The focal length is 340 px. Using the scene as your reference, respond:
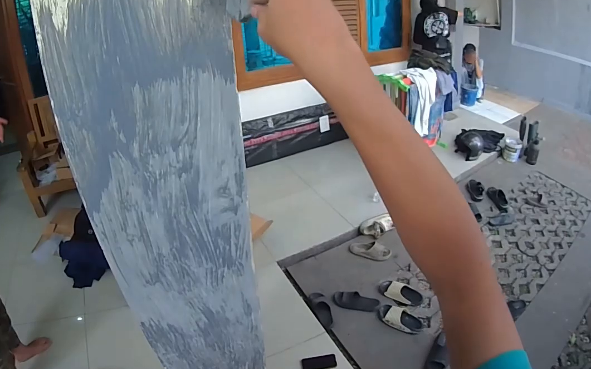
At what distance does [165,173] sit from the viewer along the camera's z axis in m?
0.469

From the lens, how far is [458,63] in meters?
3.566

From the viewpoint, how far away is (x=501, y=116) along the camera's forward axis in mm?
3586

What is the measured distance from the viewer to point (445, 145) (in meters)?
3.089

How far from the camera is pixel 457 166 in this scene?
2.707 metres

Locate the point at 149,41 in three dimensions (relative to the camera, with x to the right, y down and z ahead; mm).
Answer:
(-181, -177, 373)

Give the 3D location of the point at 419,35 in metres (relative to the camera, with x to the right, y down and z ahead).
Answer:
(1.229, -1.344, 2.883)

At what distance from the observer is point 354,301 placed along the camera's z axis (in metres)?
1.789

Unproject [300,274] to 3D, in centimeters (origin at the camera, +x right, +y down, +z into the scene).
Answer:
(3.8, 53.4, 197.7)

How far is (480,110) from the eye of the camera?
3.668m

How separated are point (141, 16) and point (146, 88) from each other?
9.6 cm

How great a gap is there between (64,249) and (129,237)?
181.8cm

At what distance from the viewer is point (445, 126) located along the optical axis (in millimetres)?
3334

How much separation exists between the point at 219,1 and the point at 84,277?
6.335ft

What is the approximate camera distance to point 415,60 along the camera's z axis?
104.11 inches

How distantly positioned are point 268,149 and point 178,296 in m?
2.271
